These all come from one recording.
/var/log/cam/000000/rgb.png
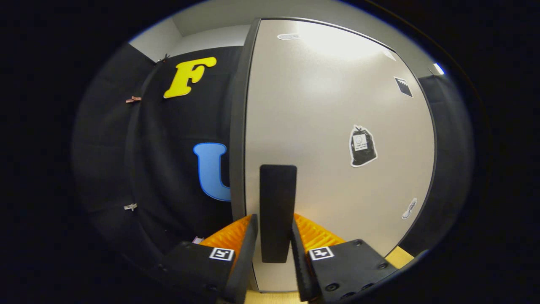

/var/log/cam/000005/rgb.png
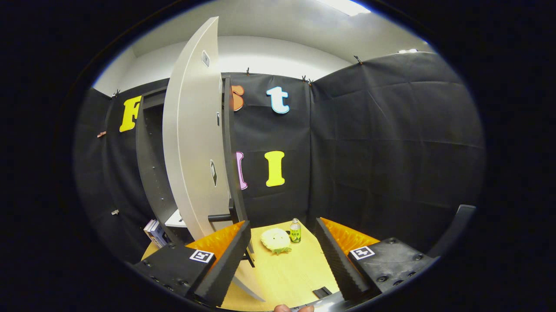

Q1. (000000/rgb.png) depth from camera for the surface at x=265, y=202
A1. Somewhere near 10.4 cm.

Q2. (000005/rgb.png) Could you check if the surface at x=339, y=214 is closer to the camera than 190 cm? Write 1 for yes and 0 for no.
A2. 1

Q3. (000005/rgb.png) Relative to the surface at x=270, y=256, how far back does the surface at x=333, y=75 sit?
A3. 12.6 cm.

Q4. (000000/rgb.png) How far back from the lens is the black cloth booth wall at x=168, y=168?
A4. It's 51.7 cm away.

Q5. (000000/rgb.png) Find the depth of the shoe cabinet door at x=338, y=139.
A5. 13.6 cm, roughly.

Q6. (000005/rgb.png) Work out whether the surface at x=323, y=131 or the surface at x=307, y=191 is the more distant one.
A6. The surface at x=307, y=191 is farther.

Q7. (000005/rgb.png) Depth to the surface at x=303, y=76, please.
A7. Approximately 106.7 cm.

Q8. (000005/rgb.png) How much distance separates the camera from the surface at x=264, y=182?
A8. Approximately 107.5 cm.

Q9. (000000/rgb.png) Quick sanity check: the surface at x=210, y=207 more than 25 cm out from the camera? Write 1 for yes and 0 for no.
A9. 1

